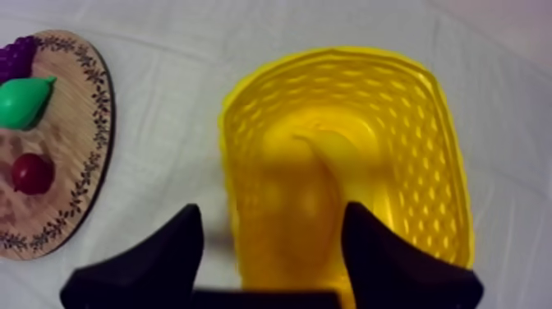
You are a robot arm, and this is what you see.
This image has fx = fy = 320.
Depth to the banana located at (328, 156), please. around 12.4 inches
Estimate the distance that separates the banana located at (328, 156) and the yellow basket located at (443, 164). around 4.6 inches
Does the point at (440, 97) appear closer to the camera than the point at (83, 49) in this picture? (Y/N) Y
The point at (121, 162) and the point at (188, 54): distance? around 5.5 inches
